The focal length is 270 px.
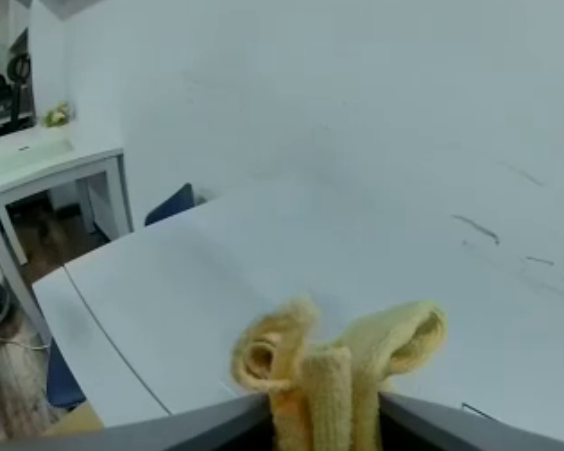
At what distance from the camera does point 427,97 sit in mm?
328

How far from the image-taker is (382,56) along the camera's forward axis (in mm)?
351

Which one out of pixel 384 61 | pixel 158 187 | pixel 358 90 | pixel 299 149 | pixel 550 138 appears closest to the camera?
pixel 550 138

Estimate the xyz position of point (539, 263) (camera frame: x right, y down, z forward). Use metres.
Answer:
(0.358, 0.043, 0.272)

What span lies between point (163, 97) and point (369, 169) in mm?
643

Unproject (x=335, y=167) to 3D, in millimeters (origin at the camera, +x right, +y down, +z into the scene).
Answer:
(90, -102, 458)

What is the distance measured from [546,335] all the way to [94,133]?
63.26 inches

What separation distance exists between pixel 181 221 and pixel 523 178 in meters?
0.405

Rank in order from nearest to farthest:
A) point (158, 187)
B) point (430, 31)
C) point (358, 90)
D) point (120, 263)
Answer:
point (120, 263), point (430, 31), point (358, 90), point (158, 187)

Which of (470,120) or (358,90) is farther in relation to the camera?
(358,90)

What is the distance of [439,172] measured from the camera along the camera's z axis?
13.59 inches

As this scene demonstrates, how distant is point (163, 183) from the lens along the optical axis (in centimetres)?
88.7

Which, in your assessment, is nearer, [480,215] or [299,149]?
[480,215]

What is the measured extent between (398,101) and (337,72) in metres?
0.112

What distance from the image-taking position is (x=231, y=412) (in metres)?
0.079

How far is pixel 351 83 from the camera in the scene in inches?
15.57

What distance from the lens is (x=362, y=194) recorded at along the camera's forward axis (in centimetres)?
43.9

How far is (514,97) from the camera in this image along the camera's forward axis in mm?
251

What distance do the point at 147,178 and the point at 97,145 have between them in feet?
1.099

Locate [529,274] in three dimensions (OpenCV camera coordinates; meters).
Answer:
(0.352, 0.061, 0.285)

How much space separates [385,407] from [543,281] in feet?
1.279

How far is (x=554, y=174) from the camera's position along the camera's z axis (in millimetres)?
239

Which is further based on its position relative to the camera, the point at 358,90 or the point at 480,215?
the point at 358,90
